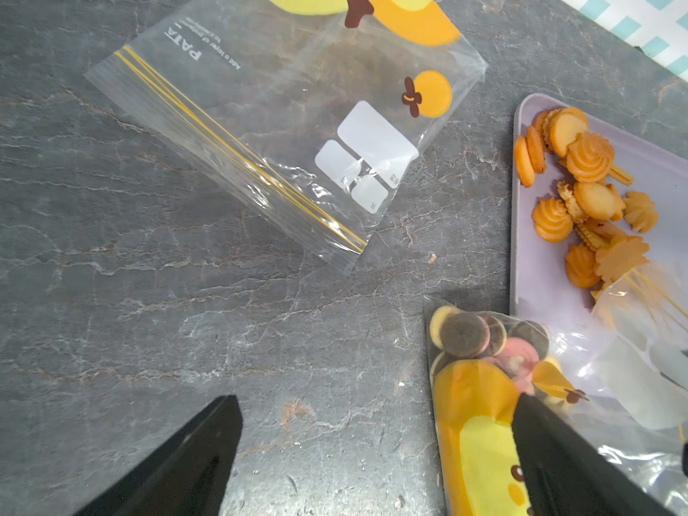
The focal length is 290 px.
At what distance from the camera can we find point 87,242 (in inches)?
6.91

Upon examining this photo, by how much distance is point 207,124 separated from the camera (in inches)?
6.74

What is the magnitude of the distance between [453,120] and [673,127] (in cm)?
34.7

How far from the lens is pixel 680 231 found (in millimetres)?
297

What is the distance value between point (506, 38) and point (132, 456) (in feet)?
1.42

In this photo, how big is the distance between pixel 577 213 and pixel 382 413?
231 millimetres

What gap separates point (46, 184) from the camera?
175 mm

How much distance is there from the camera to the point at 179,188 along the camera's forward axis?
0.19 m

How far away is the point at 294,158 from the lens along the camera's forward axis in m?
0.18

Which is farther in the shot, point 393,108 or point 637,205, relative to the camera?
point 637,205

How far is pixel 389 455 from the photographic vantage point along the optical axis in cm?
19.3

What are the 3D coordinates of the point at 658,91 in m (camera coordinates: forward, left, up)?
(0.333, -0.414, 0.206)

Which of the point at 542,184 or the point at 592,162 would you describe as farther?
the point at 542,184

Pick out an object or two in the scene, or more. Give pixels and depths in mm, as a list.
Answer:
- grey tabletop (136, 312): 175 mm

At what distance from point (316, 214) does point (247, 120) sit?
2.54 inches

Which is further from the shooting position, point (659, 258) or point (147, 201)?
point (659, 258)

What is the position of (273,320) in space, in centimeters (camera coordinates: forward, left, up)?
(19.0, 4.4, -3.7)

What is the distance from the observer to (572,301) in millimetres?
245
